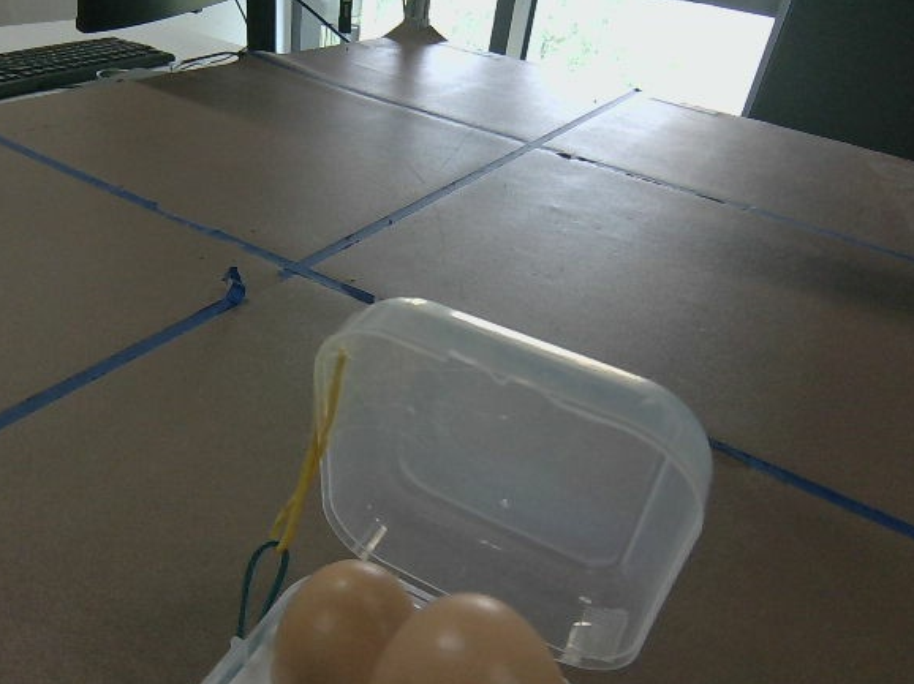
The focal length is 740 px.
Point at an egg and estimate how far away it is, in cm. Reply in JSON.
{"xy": [465, 664], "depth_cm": 13.6}
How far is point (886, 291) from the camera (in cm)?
59.0
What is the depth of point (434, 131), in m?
0.794
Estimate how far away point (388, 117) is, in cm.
81.8
